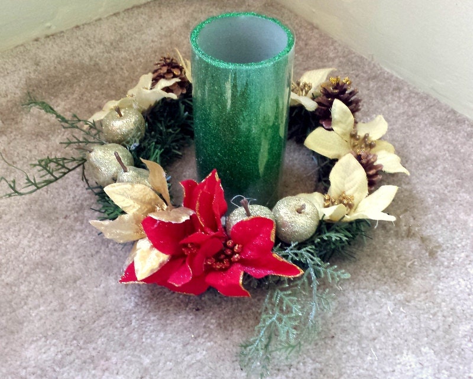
Estimate the physical length of the gold glitter apple ornament near (247, 213) from the picture. Answer in cm. Return JSON.
Answer: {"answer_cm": 4.1}
width of the red poinsettia flower near (210, 246) in cm? Return JSON.
Answer: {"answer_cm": 14.1}
Hey, how wide's the cream poinsettia flower near (136, 213) in cm? Return JSON.
Answer: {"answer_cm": 10.8}
Along its longest axis, how long is the green glittered cylinder in cm? Return JSON.
Answer: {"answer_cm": 17.2}
